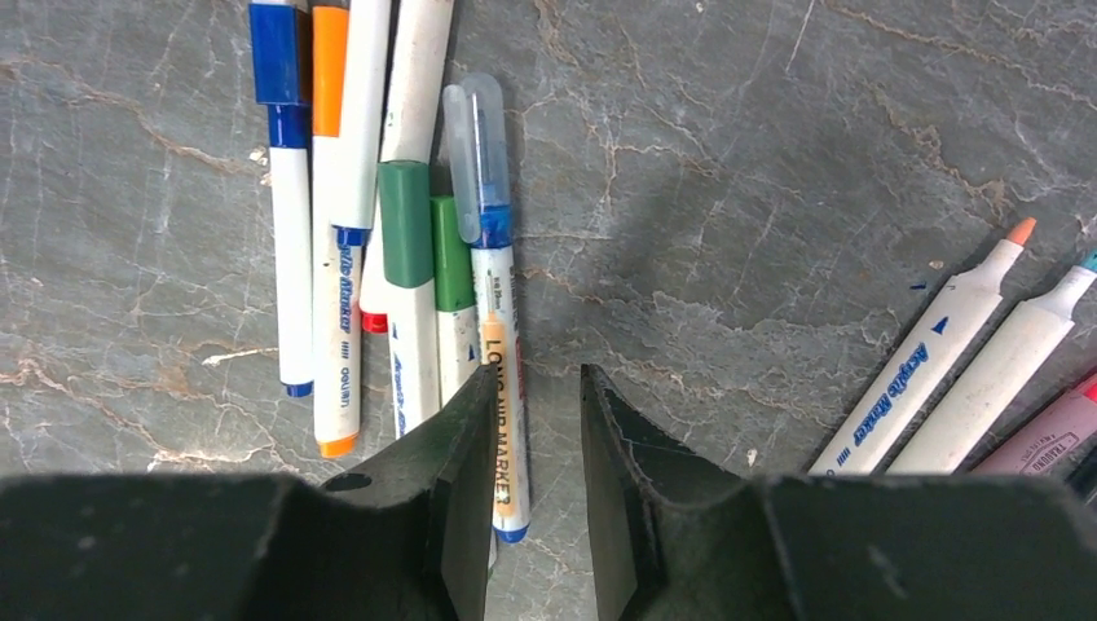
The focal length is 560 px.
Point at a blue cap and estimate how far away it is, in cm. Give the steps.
Position in the image: (280, 38)
Endpoints: (252, 56), (308, 52)
Apparent size = √((308 − 252)² + (56 − 52)²) = 56 px
Actual size ≈ 1.3 cm
Depth = focal length × actual size / apparent size = 560 × 1.3 / 56 = 13.0 cm
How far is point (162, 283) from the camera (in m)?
0.165
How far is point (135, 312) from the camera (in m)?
0.168
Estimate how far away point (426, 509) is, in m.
0.061
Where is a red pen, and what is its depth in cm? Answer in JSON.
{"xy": [1057, 432], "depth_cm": 15.7}
